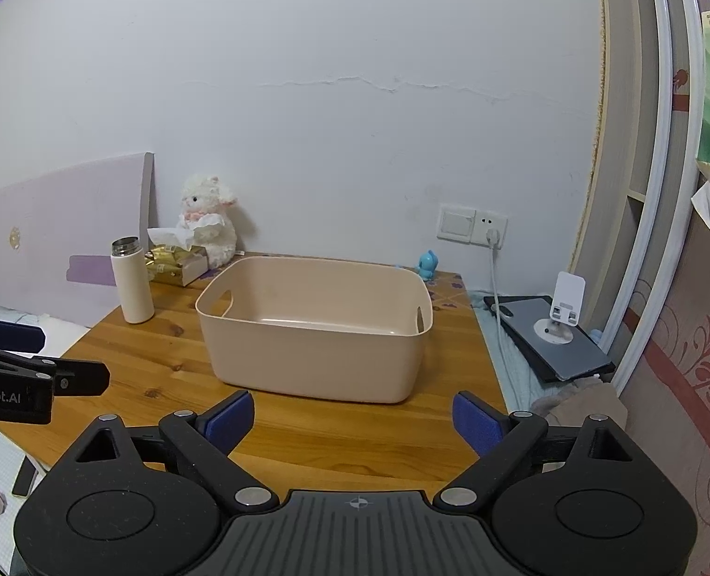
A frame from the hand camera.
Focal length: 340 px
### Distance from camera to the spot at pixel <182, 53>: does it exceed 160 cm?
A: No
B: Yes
A

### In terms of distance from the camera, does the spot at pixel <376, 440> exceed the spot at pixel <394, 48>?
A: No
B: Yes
A

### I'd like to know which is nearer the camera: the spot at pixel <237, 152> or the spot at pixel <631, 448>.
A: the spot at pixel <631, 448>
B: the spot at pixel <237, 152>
A

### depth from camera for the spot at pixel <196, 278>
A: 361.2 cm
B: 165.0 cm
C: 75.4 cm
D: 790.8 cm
C

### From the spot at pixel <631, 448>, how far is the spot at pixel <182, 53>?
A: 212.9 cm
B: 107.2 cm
B

